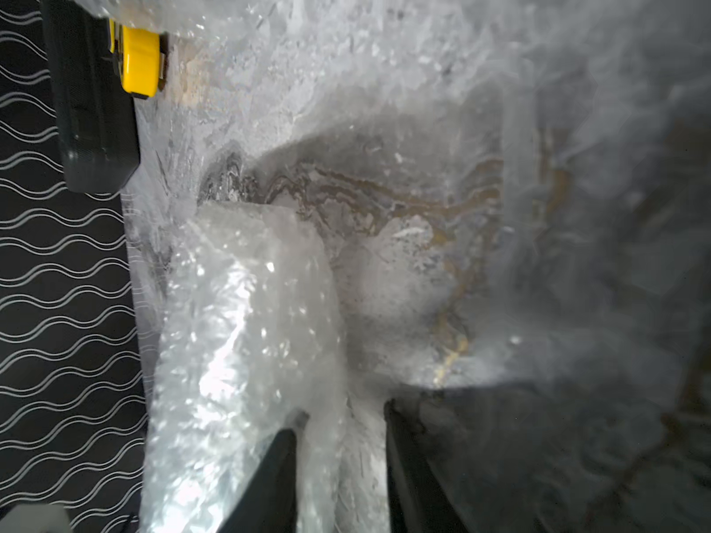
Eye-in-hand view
Q: How far away from the viewer does pixel column 293, row 499 sit? Reply in plain English.
A: That's 0.08 m.
Q: I want to know how far pixel column 15, row 334 is from the camera. Reply in plain English.
A: Around 0.47 m.
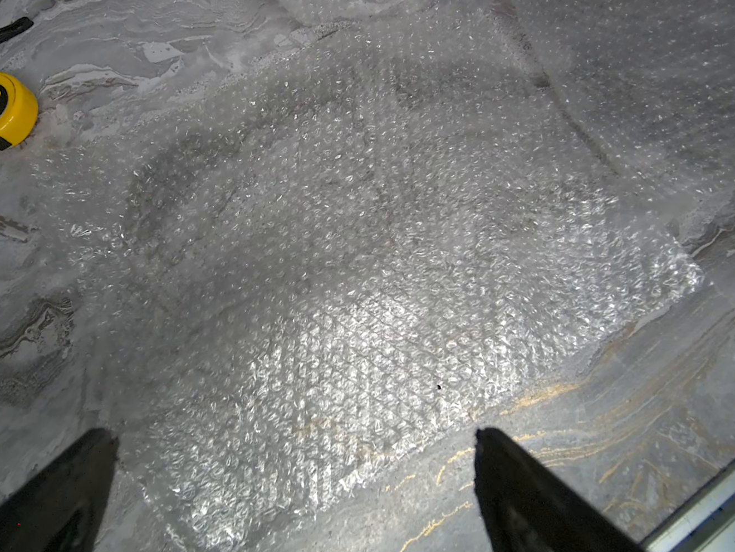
Q: How far away from the viewer does pixel column 533, row 349 sit? Reply in plain English.
A: That's 0.30 m.
Q: I want to know how far pixel column 187, row 502 is from the camera. Reply in plain English.
A: Around 0.25 m.
